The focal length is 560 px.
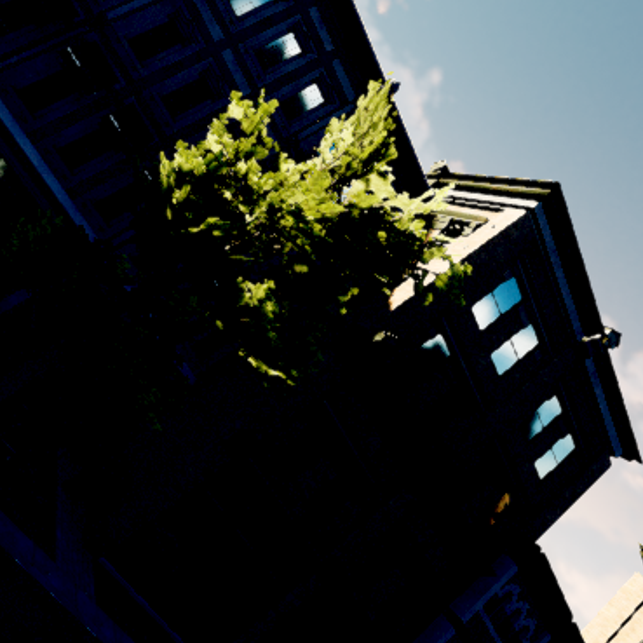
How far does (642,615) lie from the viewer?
23.6 m

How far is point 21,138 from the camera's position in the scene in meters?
13.7

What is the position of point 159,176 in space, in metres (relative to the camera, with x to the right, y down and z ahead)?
(-2.71, -2.50, 9.34)

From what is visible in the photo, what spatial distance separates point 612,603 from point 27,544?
2337 centimetres

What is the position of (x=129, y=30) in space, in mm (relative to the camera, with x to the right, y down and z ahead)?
(-5014, -7716, 14177)

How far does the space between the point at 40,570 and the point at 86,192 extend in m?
8.88

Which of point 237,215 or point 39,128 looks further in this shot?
point 39,128

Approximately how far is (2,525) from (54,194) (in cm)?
788

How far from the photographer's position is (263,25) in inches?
600

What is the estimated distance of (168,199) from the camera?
29.9ft

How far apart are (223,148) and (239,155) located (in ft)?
1.16

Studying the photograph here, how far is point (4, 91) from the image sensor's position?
1355 centimetres

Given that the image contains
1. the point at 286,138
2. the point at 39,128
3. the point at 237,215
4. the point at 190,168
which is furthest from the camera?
the point at 286,138

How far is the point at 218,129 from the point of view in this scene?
9509mm

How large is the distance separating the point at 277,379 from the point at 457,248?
7.63 metres

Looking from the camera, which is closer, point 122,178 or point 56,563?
point 56,563

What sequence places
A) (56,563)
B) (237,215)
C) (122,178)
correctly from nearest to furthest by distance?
(237,215), (56,563), (122,178)

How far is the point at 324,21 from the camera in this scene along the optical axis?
1590 centimetres

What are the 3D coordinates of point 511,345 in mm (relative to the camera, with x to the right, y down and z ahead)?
(5986, 650, 17330)

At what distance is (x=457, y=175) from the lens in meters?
19.3

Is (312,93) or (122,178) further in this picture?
(312,93)

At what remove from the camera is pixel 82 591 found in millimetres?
11828

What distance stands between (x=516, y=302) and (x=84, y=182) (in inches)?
505
